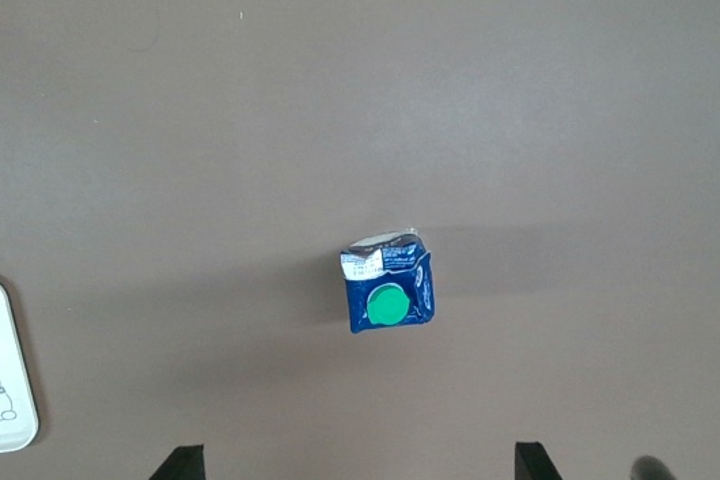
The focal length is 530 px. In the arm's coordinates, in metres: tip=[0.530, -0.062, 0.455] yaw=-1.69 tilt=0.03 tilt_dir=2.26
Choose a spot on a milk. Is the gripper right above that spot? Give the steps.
Milk: pixel (389, 291)
Going straight down, the gripper lands at: (383, 293)
Gap right in the image ~ 0.004 m
Gap up in the image ~ 0.000 m
Image right, in the arm's axes = (cos(yaw), sin(yaw)) = (cos(-1.69), sin(-1.69)) = (-0.119, -0.993)
Image up, in the arm's axes = (-sin(yaw), cos(yaw)) = (0.993, -0.119)
Move = gap right * image right + gap up * image up = 0.004 * (-0.119, -0.993) + 0.000 * (0.993, -0.119) = (0.000, -0.004) m
New position = tip + move = (0.530, -0.062) + (0.000, -0.004) = (0.530, -0.066) m
Distance to move = sqrt(0.000**2 + (-0.004)**2) = 0.004 m
Lined up (within 0.02 m)? 0.004 < 0.02, so yes
